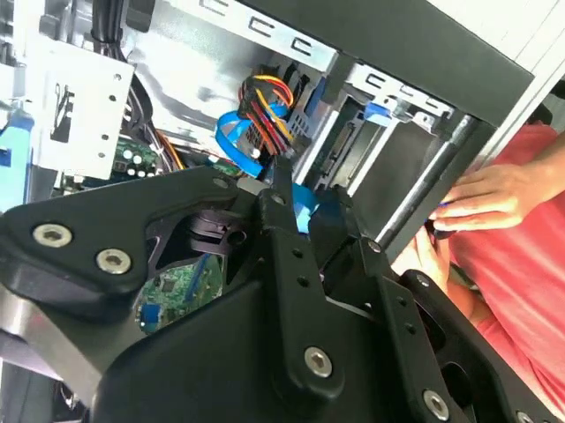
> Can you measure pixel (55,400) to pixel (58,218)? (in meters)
0.361
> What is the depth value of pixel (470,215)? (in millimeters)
472
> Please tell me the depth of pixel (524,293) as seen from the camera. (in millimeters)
634
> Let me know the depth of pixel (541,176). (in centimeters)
48.9
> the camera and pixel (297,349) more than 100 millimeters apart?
No.
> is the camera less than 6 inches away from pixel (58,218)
Yes.
